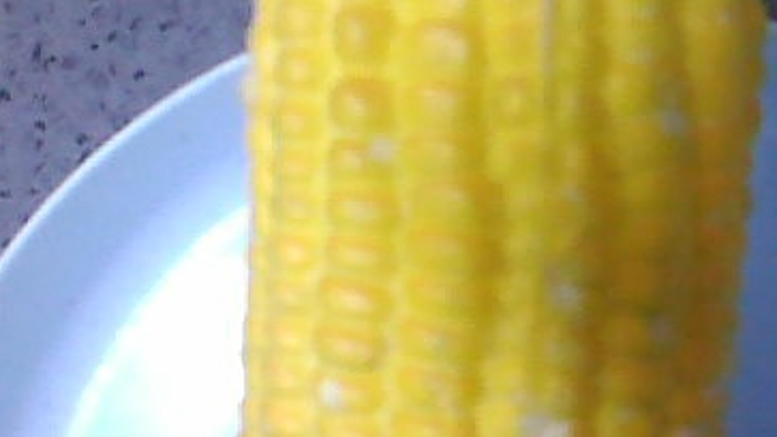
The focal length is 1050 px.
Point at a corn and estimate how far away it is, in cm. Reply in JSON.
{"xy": [508, 35], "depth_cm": 9.1}
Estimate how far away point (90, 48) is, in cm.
17.2
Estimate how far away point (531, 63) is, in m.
0.091
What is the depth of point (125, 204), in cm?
15.5
